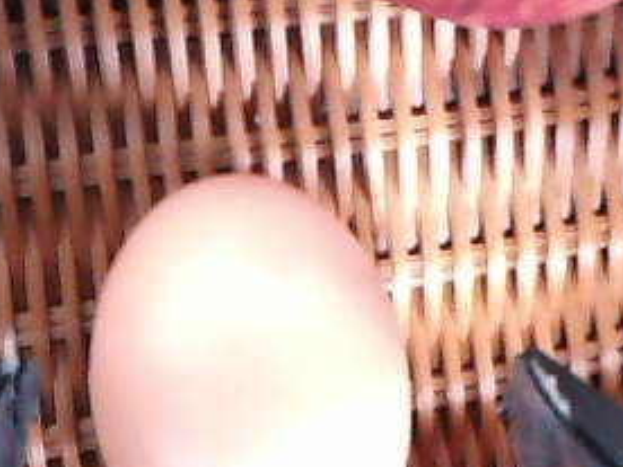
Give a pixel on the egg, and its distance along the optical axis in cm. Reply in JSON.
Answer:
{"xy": [249, 384], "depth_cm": 12.9}

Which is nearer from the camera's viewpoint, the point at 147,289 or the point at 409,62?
the point at 147,289

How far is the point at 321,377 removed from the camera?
131mm

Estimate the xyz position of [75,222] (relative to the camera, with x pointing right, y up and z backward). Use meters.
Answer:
(-0.037, 0.002, -0.161)

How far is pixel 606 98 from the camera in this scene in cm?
16.5

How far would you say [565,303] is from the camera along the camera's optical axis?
0.570 feet

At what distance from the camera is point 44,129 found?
0.517 feet

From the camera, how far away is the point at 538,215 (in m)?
0.170

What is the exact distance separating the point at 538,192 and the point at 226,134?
52mm

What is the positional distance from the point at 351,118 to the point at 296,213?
0.035 m

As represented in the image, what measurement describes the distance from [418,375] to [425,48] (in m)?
0.054

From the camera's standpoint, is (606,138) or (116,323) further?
(606,138)

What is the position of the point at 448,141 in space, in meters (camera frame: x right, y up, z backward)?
(0.022, 0.015, -0.165)

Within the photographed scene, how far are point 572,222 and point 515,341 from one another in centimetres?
2.2

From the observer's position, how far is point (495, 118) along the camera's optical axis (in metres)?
0.164

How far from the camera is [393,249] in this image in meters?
0.167

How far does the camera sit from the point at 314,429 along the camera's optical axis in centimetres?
13.0
